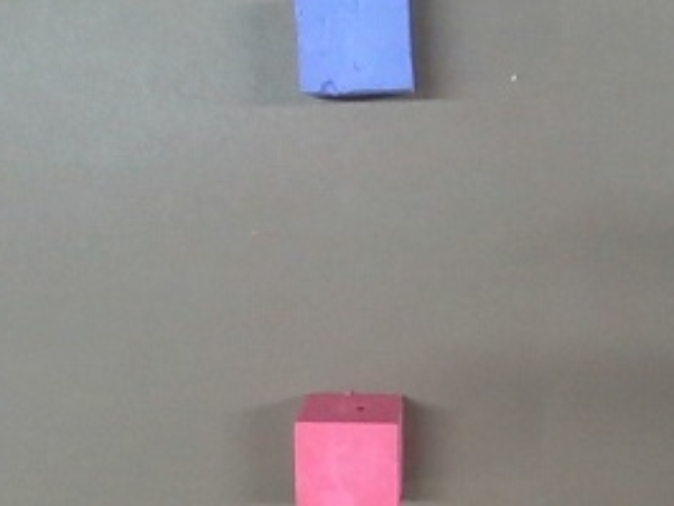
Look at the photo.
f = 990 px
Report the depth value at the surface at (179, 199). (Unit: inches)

The depth is 24.2 in.

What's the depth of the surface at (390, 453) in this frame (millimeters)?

Roughly 562 mm.

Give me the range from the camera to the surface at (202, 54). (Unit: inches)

23.7 in.

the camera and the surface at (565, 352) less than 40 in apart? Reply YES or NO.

YES

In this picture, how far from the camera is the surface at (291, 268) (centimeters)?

I'd estimate 61.4 cm.

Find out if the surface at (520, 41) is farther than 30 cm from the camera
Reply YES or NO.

YES

